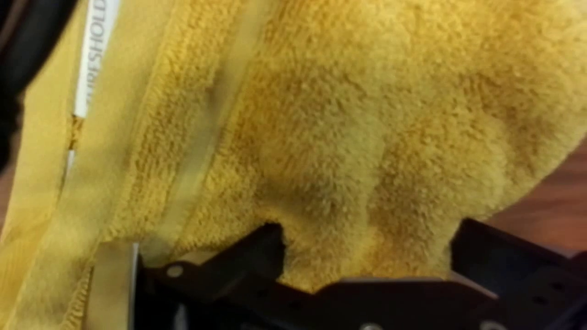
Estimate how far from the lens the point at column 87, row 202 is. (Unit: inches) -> 4.5
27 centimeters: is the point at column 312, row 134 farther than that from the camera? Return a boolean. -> false
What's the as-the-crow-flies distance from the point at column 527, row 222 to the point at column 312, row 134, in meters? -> 0.111
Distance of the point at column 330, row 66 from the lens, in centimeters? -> 11.1
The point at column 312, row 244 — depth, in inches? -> 5.2
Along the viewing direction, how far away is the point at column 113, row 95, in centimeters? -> 11.1
